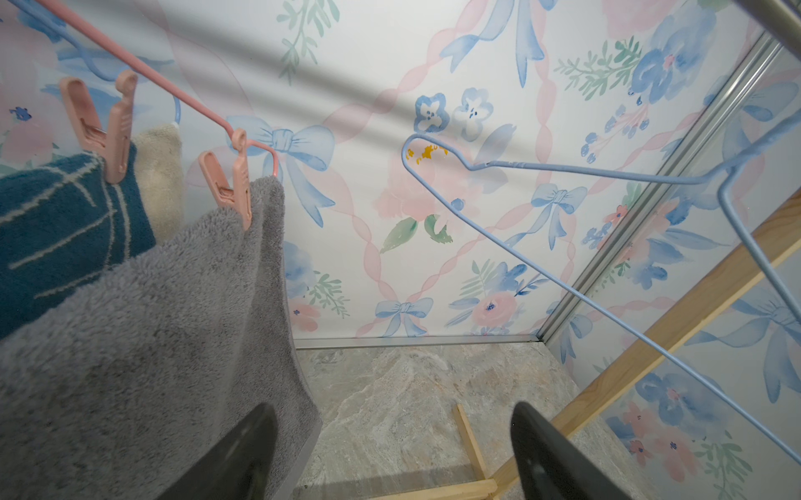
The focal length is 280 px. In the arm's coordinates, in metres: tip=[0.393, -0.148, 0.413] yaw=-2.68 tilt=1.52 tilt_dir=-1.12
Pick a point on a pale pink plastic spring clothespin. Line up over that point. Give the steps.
Pale pink plastic spring clothespin: pixel (223, 188)
Spot straight below the gripper: below the image
Error right in the image ≈ -0.127 m
Error up in the image ≈ 0.142 m
Image right, in the arm's axes = (cos(yaw), sin(yaw)) = (cos(-2.68), sin(-2.68)) = (-0.895, -0.445)
Image up, in the arm's axes = (-sin(yaw), cos(yaw)) = (0.445, -0.895)
Move = error right × image right + error up × image up = -0.127 × (-0.895, -0.445) + 0.142 × (0.445, -0.895) = (0.177, -0.071) m
New position = tip + move = (0.393, -0.148) + (0.177, -0.071) = (0.570, -0.219) m
Length of the move = √(0.177² + (-0.071)²) = 0.191 m
Lined up before the move (within 0.02 m)? 0.191 ≥ 0.02, so no
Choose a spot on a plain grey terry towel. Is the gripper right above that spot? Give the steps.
Plain grey terry towel: pixel (151, 324)
Spot straight below the gripper: below the image
Error right in the image ≈ -0.117 m
Error up in the image ≈ 0.050 m
Image right, in the arm's axes = (cos(yaw), sin(yaw)) = (cos(-2.68), sin(-2.68)) = (-0.895, -0.445)
Image up, in the arm's axes = (-sin(yaw), cos(yaw)) = (0.445, -0.895)
Move = error right × image right + error up × image up = -0.117 × (-0.895, -0.445) + 0.050 × (0.445, -0.895) = (0.127, 0.007) m
New position = tip + move = (0.393, -0.148) + (0.127, 0.007) = (0.520, -0.141) m
Length of the move = √(0.127² + 0.007²) = 0.127 m
Lined up (within 0.02 m)? 0.127 ≥ 0.02, so no
